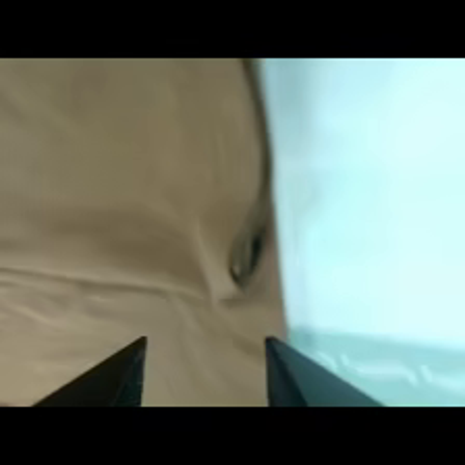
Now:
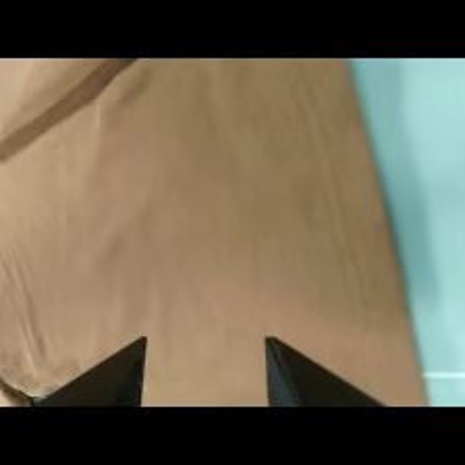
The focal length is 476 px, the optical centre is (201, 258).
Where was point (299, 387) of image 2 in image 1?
on the gripper
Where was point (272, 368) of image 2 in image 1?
on the gripper
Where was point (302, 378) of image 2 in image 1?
on the gripper
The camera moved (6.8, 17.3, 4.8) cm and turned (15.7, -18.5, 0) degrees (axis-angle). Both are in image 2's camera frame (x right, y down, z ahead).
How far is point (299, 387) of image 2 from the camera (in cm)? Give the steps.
In image 1: it moves with the camera, so can't triangulate
Depth ≈ 14.9 cm
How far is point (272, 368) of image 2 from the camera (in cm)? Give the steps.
In image 1: it moves with the camera, so can't triangulate
Depth ≈ 18.0 cm
